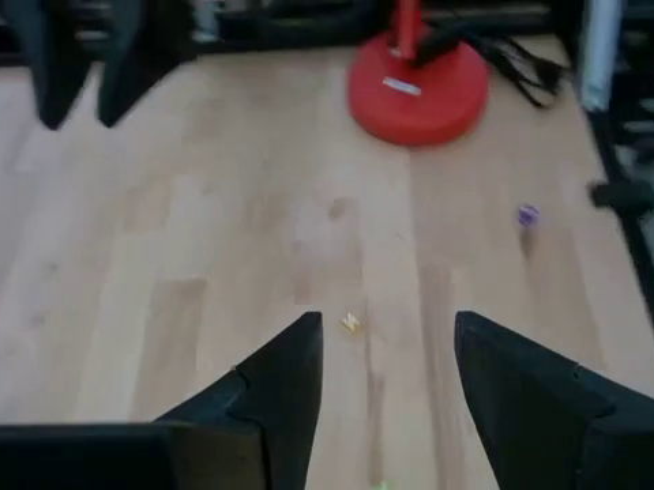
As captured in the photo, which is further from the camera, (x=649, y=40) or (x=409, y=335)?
(x=649, y=40)

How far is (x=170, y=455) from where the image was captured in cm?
3.5

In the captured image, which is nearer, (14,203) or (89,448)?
(89,448)

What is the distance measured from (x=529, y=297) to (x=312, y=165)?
234mm

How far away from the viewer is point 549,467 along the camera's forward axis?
0.210 ft

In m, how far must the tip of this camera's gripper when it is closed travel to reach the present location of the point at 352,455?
0.252

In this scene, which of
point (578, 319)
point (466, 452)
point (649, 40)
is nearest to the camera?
point (466, 452)

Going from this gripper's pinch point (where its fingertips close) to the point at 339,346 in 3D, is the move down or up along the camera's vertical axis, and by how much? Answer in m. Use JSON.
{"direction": "down", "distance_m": 0.062}

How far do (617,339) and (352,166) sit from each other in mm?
275

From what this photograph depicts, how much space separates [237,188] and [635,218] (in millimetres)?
370

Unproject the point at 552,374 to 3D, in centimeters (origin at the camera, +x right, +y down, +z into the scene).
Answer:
(3.6, 2.1, 6.9)

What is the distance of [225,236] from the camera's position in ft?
1.355

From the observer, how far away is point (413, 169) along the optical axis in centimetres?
42.7

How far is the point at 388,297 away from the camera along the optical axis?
372 mm

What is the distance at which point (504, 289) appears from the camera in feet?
1.201

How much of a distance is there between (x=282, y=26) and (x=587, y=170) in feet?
1.181

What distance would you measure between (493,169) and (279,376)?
398mm

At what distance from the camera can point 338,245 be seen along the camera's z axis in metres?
0.398

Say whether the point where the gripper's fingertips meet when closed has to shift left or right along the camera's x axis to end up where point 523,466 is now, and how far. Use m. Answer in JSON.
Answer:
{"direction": "right", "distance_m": 0.018}

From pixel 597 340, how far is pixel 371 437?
196 millimetres

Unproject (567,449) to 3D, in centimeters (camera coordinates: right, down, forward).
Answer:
(3.4, 2.9, 6.0)

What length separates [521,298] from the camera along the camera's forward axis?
36.1cm

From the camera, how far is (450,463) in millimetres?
312

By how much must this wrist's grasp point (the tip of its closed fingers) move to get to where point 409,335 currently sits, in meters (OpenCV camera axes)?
(0.052, 0.054, 0.248)

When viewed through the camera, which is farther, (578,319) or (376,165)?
(376,165)

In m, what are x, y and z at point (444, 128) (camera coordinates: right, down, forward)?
(0.115, -0.113, 0.425)

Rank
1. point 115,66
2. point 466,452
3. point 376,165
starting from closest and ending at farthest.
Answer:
point 115,66, point 466,452, point 376,165
